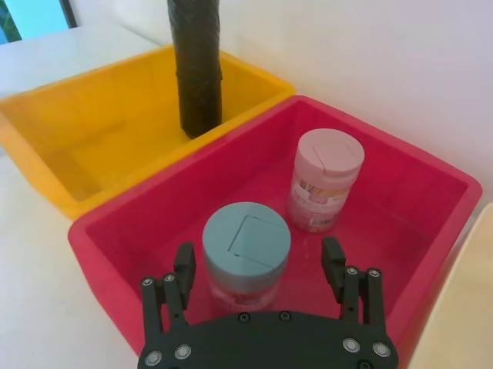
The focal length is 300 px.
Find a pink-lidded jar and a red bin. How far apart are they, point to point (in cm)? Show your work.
Pink-lidded jar: pixel (324, 178), depth ≈ 21.3 cm
Red bin: pixel (393, 223), depth ≈ 27.2 cm
Gap across the image ≈ 8.7 cm
Depth gap = 27.2 − 21.3 = 5.9 cm
Straight-line distance = √(gap across the image² + depth gap²) = √(8.7² + 5.9²) = 10.5 cm
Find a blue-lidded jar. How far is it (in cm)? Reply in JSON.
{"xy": [246, 251], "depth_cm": 16.0}
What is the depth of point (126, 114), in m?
0.356
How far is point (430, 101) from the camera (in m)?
0.273
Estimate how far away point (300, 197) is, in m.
0.239
